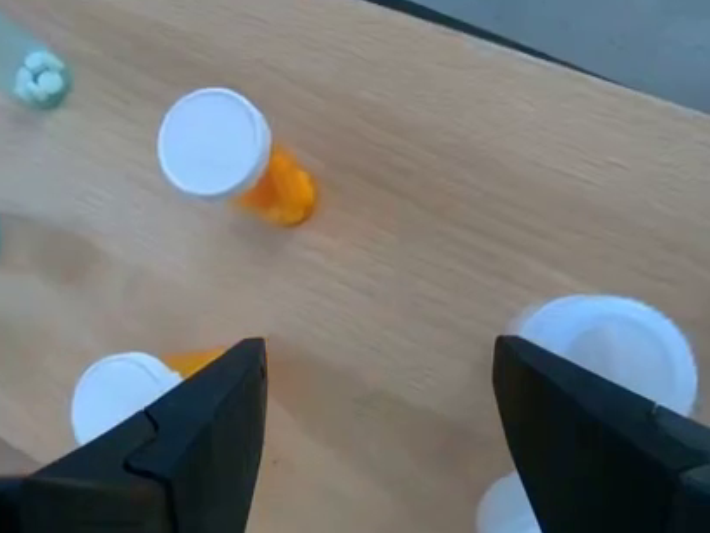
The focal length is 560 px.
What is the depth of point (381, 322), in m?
0.181
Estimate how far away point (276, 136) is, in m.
0.197
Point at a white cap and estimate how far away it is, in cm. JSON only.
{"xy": [214, 132], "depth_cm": 13.0}
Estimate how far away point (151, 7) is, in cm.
21.2
